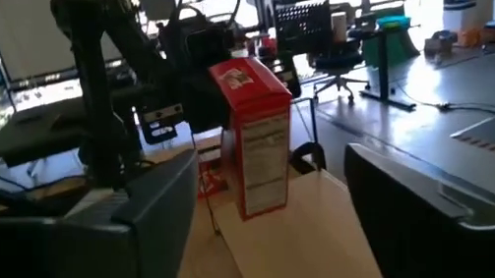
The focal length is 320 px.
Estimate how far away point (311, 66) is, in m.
3.54
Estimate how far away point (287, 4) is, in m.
2.41
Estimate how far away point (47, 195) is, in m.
0.69
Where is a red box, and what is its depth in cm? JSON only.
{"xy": [255, 136], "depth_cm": 22.4}
